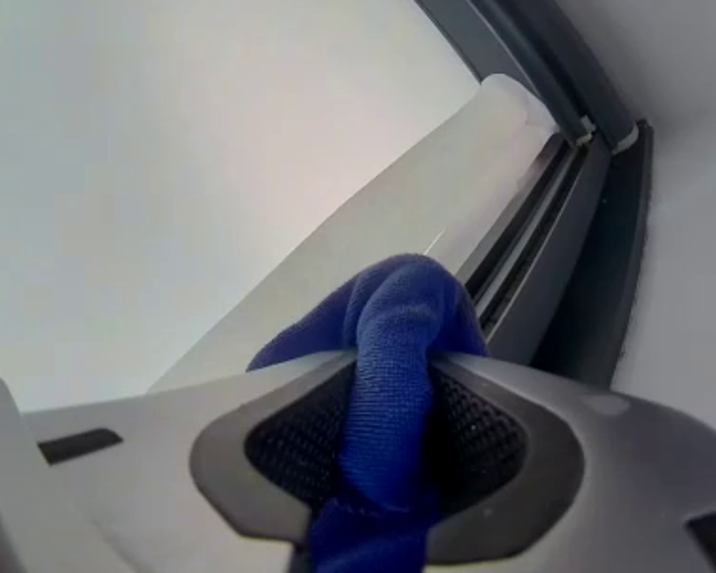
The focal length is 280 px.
Distance between the blue cloth at <384, 356> and point <458, 193> please
Round it.
Answer:
About 0.15 m
The blue cloth at <384, 356> — depth? Round it.
Answer:
About 0.10 m
What's the depth to point <356, 388>? Round it.
Answer:
About 0.10 m
From the camera's viewpoint, is point <352, 326> closer in than point <235, 280>?
Answer:
Yes
At what distance from the camera does point <458, 193> appear? Round it.
Answer:
About 0.20 m
Would point <567, 360> be farther from the viewpoint than point <303, 95>?
Answer:
No
